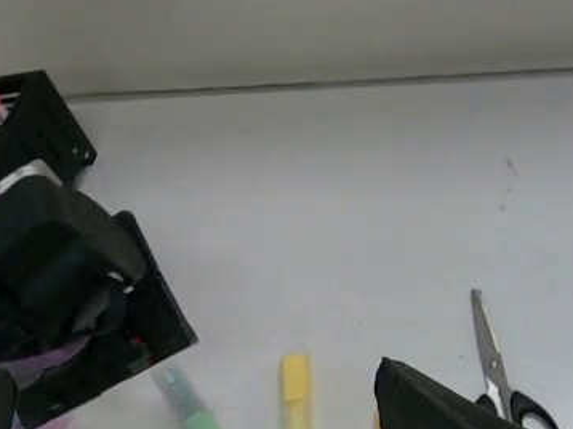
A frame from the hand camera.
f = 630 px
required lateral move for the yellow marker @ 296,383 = right
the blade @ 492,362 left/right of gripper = right
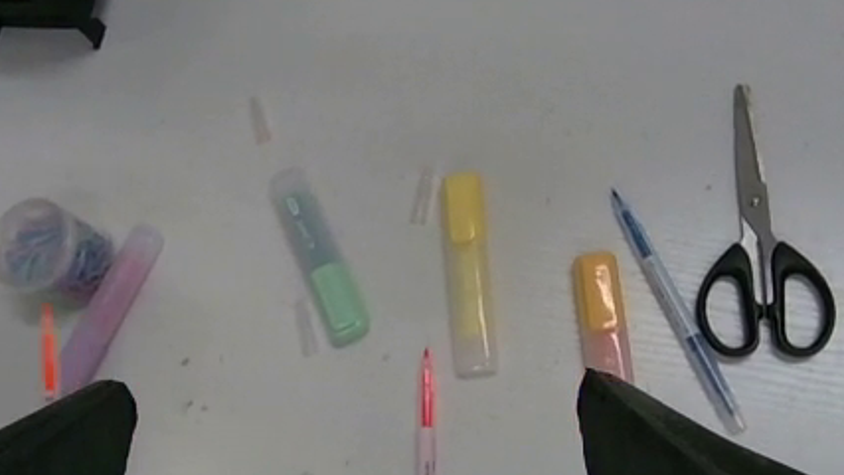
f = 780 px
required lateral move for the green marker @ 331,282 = left
